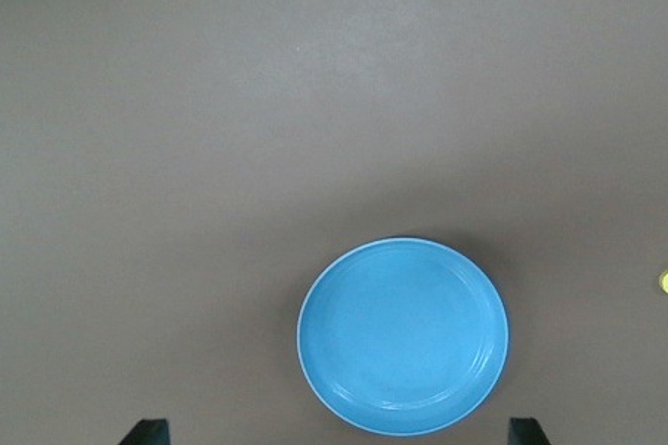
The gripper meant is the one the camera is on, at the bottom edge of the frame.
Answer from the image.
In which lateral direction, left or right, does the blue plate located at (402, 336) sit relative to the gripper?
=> Right.
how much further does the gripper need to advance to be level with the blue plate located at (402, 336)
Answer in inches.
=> 15.0 inches.
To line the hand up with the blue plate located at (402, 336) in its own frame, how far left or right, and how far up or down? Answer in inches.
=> Right: 1.4 inches / down: 3.5 inches.
